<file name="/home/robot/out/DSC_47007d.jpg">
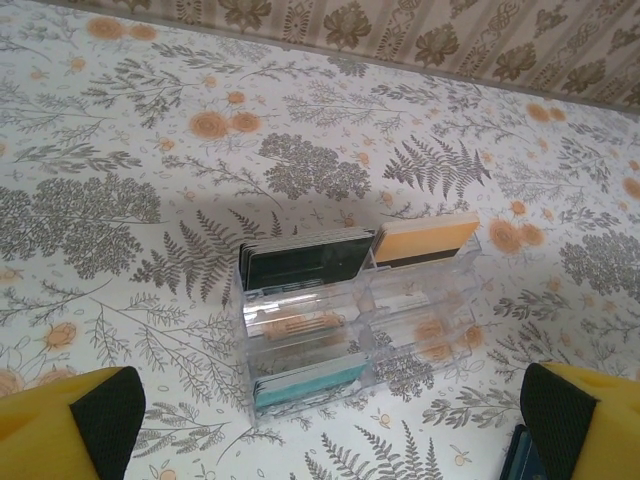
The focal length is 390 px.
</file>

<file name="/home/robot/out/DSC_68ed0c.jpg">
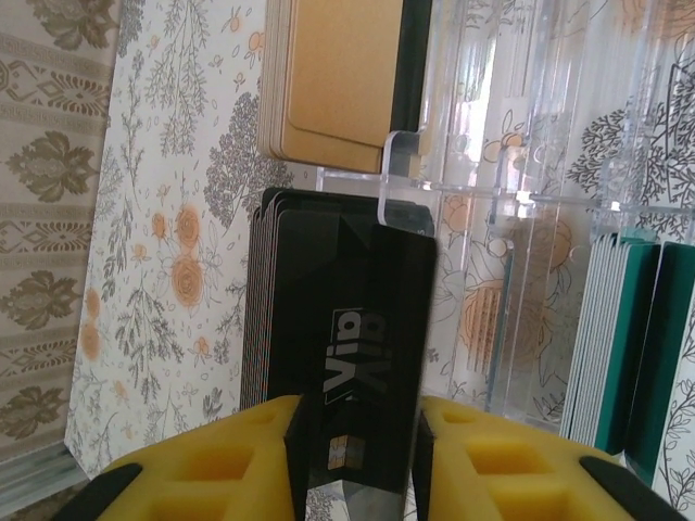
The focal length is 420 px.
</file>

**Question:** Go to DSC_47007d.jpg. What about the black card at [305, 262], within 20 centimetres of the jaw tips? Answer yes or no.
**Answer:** yes

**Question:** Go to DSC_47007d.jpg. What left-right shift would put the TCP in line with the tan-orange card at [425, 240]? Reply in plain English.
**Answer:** The sideways correction needed to align the end effector with the tan-orange card at [425, 240] is 7.5 centimetres to the right.

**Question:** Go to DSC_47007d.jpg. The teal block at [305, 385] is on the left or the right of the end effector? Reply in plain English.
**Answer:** For alignment with the teal block at [305, 385], the direction of travel is left.

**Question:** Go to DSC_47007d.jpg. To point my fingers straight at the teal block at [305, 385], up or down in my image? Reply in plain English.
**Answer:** To line up on the teal block at [305, 385], the camera view shows the gripper should go down.

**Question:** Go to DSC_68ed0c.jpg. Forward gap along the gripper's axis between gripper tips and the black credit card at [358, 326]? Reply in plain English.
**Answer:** The fingertips would draw level with the black credit card at [358, 326] after a forward move of 3.6 centimetres.

